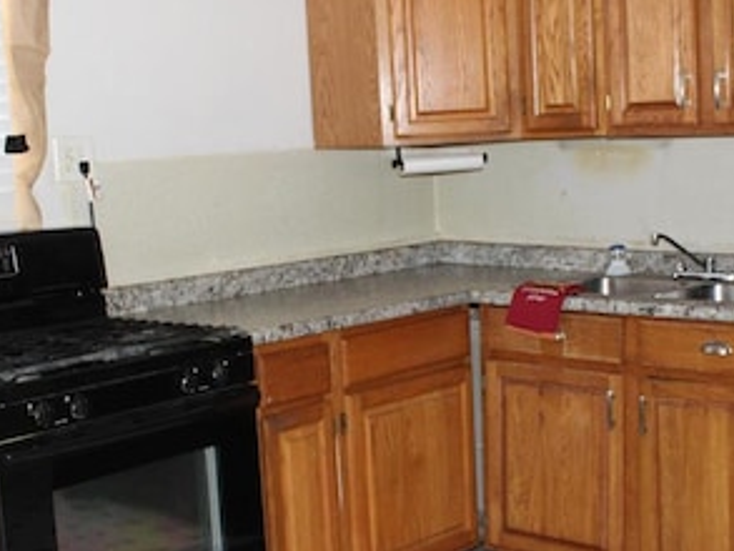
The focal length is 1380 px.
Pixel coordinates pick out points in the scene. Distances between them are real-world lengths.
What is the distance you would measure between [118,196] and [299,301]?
0.61m

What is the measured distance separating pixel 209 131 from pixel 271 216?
0.36 meters

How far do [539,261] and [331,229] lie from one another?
723 mm

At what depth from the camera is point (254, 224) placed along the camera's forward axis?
4451 mm

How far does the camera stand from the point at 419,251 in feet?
16.2

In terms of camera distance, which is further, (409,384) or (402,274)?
(402,274)

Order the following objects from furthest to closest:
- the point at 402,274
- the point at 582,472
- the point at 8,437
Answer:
the point at 402,274, the point at 582,472, the point at 8,437

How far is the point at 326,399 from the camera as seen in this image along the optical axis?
3813 mm

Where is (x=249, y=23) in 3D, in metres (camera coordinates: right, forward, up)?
(-0.37, 4.42, 0.79)

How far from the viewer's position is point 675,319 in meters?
3.73

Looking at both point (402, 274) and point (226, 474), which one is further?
point (402, 274)

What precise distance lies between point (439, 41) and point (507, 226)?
2.70 feet

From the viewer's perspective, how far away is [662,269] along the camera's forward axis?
4.38 meters

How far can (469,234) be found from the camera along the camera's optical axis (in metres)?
4.99

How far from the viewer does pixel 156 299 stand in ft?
13.5

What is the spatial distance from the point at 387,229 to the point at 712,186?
1198mm

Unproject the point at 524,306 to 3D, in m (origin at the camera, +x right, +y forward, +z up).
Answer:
(0.46, 4.03, -0.09)

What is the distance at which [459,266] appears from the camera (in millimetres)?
4923

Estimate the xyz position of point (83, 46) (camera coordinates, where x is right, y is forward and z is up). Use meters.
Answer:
(-0.79, 3.96, 0.64)

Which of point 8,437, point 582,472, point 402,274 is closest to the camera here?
point 8,437

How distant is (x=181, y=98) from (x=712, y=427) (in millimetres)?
1852

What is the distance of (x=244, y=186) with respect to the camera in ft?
14.5
